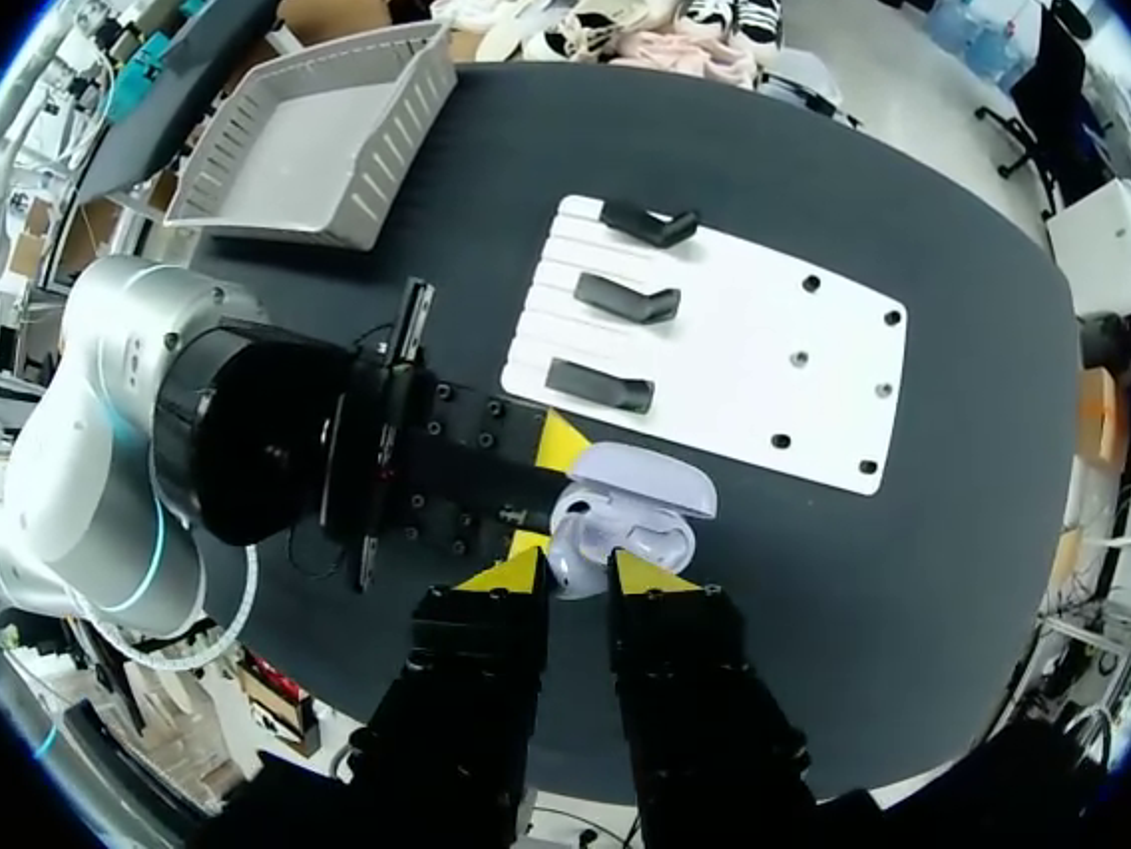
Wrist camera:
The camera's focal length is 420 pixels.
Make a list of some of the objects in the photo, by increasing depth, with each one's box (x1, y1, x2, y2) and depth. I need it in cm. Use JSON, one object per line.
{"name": "white plastic board", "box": [502, 195, 908, 494], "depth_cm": 27.5}
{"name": "gray plastic basket", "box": [165, 24, 456, 249], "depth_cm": 35.2}

